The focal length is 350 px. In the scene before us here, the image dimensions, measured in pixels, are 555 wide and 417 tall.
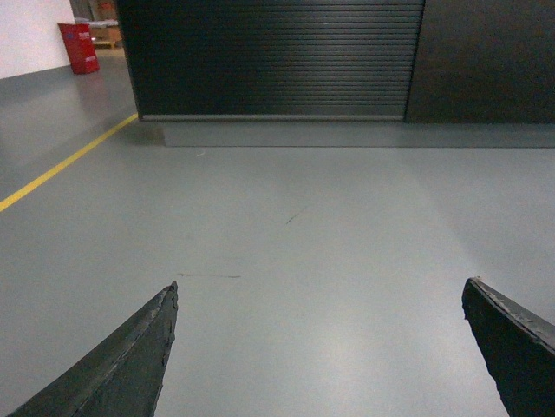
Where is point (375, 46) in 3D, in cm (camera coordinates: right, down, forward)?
(42.5, -79.1, 162.5)

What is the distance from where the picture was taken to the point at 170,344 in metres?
0.10

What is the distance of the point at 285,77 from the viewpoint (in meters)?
1.64

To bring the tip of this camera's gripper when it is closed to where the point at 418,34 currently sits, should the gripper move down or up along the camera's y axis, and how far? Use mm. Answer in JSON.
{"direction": "up", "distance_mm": 851}

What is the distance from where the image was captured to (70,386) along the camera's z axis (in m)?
0.07

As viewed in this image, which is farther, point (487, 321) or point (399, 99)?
point (399, 99)

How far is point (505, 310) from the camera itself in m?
0.09

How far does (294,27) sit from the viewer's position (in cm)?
155.4

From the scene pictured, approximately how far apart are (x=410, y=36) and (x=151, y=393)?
1.86 meters

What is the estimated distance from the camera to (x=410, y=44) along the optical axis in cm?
161.6

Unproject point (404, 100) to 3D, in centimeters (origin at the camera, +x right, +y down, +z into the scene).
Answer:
(58.0, -55.9, 168.8)

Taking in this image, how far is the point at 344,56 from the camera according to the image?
161.3cm

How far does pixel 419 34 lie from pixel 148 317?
1.84 metres

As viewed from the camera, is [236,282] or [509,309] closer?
[509,309]

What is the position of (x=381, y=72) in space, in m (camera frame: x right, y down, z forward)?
(0.463, -0.689, 1.676)

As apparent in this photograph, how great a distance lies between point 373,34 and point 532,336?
5.866 feet

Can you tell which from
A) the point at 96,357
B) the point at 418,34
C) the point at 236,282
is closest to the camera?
the point at 96,357

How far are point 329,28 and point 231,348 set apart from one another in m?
1.41

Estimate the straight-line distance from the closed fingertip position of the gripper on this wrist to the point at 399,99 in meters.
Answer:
1.78

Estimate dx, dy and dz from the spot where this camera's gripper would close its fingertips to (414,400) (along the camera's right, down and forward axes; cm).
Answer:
(24.0, 33.3, 56.5)

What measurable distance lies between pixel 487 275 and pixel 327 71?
114.2 cm

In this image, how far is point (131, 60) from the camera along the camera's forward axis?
172.3 centimetres

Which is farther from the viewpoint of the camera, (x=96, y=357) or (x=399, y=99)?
(x=399, y=99)

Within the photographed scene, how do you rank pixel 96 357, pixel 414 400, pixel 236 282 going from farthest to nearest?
pixel 236 282 > pixel 414 400 > pixel 96 357

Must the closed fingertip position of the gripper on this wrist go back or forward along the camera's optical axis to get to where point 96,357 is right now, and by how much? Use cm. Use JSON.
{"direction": "back", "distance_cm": 2.4}

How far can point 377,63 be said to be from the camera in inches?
65.60

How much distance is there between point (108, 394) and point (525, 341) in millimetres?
86
